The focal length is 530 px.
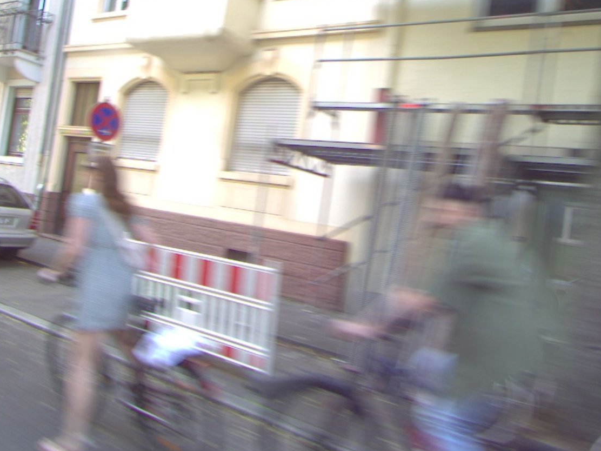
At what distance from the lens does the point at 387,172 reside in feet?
19.7

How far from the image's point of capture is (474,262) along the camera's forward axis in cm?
233

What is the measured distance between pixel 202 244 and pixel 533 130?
6.22 meters

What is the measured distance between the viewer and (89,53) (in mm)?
13102

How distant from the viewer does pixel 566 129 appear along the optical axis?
21.9 ft

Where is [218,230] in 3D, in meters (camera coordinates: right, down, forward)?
(-1.51, 0.09, 10.09)

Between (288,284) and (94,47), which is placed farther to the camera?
(94,47)

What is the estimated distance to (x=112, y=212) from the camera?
3.33 metres

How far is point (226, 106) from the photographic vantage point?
10.3 m

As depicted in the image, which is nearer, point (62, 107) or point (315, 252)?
point (315, 252)

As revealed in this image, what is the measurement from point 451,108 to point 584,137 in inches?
71.8

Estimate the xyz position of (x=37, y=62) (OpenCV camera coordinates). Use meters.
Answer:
(-6.62, -3.96, 14.11)

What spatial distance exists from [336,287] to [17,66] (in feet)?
34.1

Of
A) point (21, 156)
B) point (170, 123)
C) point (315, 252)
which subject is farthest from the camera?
point (21, 156)

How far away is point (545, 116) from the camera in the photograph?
6.07 metres

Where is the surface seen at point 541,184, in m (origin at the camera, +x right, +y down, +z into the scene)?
(3.23, -0.53, 6.86)

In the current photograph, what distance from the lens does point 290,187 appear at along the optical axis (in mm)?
9280

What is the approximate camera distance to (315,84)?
7.76 meters

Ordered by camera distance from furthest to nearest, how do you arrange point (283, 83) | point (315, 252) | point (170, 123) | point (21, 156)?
point (21, 156), point (170, 123), point (283, 83), point (315, 252)

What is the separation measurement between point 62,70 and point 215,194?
620 centimetres

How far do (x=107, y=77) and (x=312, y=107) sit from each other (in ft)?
22.8

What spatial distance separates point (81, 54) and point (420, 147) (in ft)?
34.2

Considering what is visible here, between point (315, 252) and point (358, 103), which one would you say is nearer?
point (358, 103)
